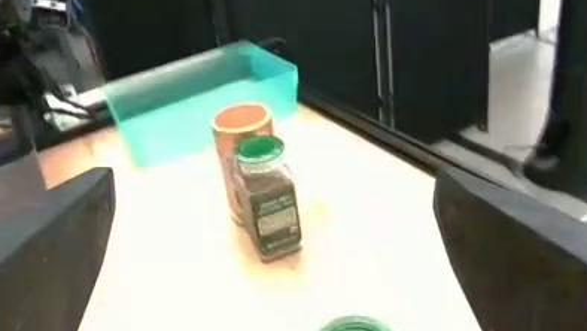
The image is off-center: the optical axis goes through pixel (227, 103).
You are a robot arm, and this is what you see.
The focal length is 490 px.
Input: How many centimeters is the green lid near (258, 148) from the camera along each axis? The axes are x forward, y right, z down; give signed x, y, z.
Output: [40.8, 2.6, 3.7]
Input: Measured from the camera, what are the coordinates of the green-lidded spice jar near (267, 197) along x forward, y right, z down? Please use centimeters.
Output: [40.8, 3.3, 7.8]
